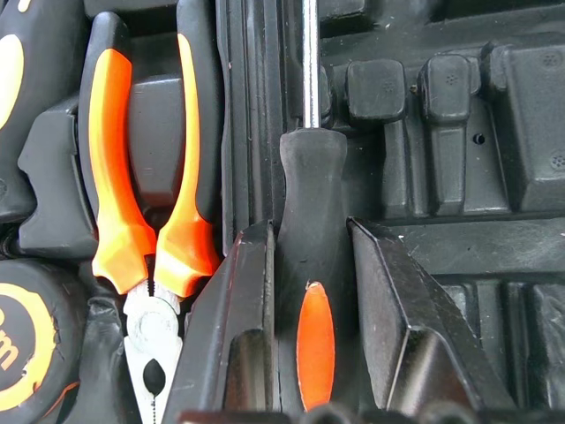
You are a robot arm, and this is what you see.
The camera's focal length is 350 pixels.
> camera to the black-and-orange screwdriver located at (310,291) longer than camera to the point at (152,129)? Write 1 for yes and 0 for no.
0
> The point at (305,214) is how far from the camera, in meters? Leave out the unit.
0.104
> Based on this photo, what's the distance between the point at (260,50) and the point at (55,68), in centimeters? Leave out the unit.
7.6
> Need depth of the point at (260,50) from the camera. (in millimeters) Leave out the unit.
103
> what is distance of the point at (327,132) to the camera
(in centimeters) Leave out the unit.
11.3
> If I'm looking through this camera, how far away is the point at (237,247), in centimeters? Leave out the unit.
10.5
